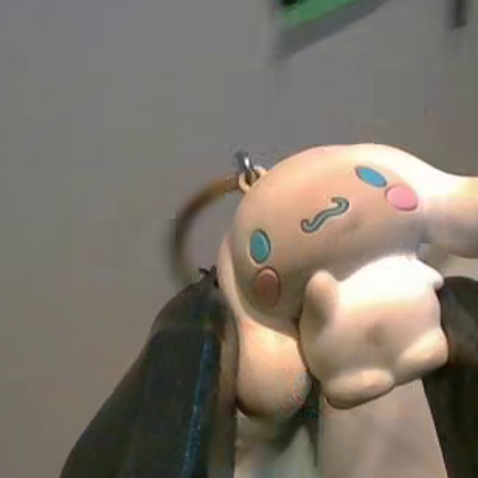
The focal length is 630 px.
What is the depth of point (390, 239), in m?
0.094
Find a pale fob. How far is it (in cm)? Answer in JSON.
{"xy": [328, 286], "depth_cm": 9.0}
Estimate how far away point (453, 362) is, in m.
0.085
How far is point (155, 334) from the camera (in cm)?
8.5
